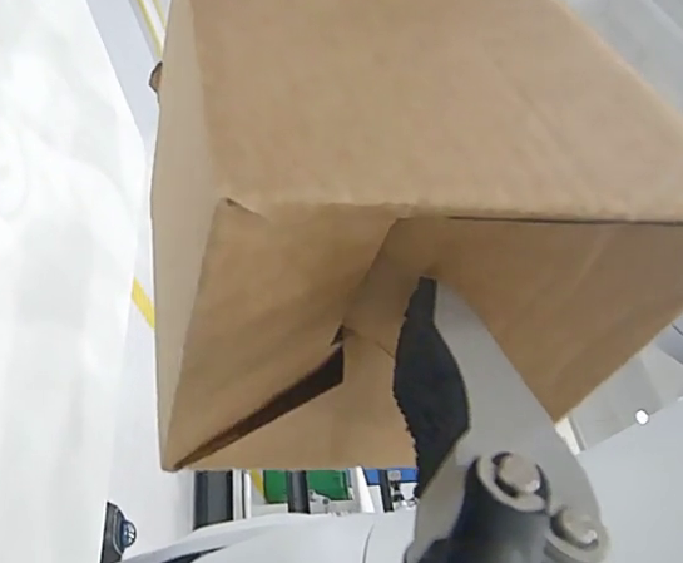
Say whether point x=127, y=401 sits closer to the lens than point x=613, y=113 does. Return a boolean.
false
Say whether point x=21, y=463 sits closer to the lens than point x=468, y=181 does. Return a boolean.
false
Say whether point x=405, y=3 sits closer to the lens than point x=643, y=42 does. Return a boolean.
true
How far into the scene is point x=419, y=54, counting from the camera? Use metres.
0.106 m
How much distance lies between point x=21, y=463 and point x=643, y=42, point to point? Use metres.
5.502 m
